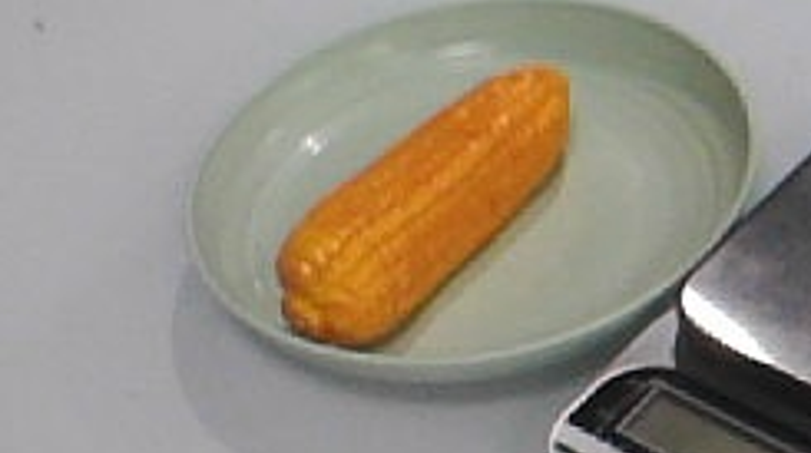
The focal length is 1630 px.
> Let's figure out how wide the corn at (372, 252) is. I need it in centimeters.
4.3 cm wide.
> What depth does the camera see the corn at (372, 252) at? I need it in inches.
Depth: 20.0 in.
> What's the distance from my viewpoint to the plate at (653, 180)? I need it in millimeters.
Approximately 568 mm.
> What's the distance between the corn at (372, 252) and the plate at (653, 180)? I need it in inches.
roughly 4.5 in
